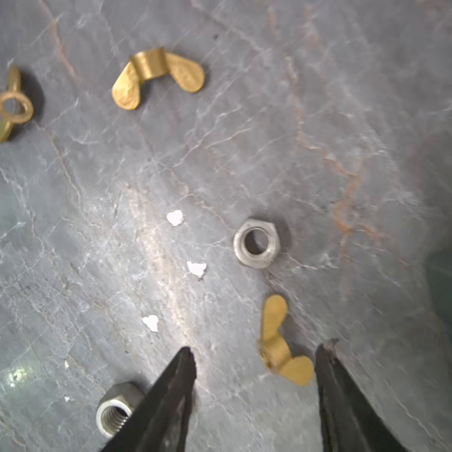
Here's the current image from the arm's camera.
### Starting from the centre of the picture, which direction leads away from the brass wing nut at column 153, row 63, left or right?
Right

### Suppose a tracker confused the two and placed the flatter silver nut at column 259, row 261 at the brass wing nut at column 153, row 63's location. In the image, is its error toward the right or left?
Left

